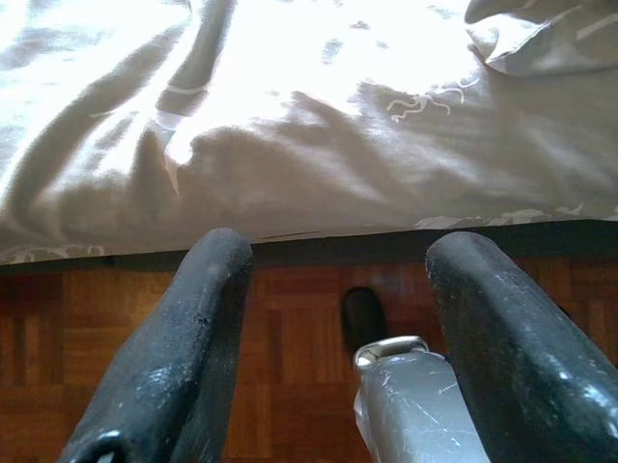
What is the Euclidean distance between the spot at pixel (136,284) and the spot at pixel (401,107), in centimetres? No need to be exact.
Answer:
66
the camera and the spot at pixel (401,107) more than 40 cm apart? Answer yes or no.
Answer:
no
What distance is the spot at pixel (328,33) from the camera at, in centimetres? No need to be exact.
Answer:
24
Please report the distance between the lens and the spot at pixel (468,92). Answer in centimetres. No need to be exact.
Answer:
24
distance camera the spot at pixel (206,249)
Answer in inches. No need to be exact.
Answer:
3
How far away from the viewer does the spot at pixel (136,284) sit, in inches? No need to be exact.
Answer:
29
